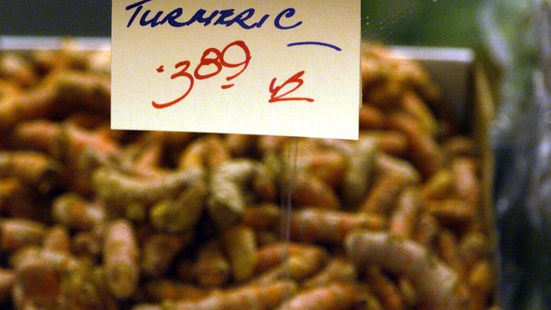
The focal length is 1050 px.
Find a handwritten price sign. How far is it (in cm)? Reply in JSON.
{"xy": [237, 60], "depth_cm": 47.6}
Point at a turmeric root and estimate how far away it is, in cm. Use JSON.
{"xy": [218, 308], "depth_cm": 60.0}
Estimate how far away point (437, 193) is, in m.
0.756
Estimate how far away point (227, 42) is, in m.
0.475
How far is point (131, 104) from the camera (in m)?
0.482
